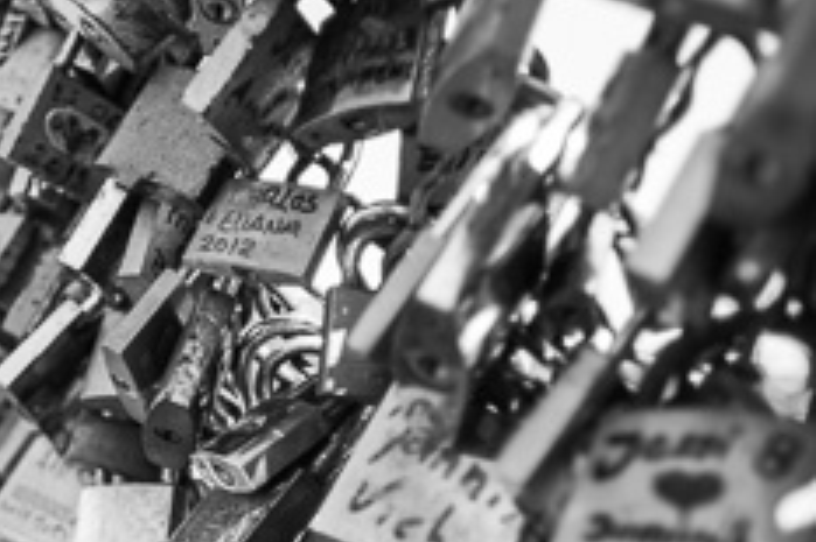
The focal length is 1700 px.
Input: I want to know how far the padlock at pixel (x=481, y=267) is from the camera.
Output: 27.0 centimetres
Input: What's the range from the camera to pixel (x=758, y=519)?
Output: 22.8 centimetres
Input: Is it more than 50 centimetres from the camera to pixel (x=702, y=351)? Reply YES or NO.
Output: NO
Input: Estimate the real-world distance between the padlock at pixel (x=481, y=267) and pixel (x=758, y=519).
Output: 6.3 centimetres
